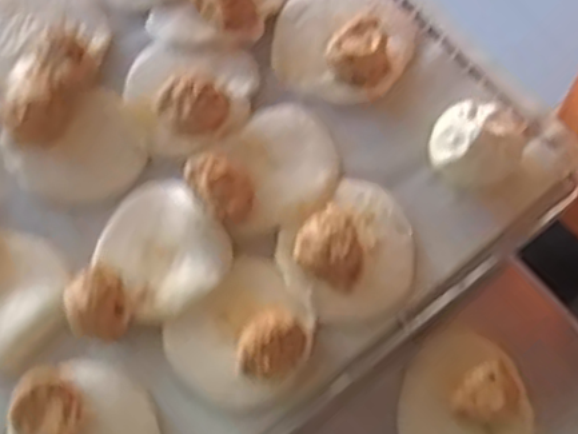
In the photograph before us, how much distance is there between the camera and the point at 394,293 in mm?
557

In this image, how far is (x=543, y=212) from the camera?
57.0 cm

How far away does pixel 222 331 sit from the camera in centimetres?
55.3

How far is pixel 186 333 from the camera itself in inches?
21.66

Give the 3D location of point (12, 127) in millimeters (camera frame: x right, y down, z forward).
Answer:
(-179, -58, 570)

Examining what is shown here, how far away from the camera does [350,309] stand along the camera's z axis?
0.555m

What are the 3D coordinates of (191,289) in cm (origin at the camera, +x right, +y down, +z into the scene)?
(-6.1, 4.5, 55.5)

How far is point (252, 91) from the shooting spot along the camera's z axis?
59.6 cm

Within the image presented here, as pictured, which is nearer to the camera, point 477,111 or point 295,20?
point 477,111

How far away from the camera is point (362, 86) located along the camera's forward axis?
1.920 ft

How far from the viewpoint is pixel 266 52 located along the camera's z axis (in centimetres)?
60.7

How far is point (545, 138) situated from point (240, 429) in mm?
274

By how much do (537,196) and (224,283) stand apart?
212 millimetres

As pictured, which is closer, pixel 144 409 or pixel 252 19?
pixel 144 409

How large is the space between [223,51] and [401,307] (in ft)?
0.698

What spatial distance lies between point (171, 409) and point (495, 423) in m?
0.203

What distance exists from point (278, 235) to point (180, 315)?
3.14 inches

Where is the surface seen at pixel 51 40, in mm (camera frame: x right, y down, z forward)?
(-159, -118, 586)

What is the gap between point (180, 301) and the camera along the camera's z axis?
21.81 inches

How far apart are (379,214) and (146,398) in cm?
18.6
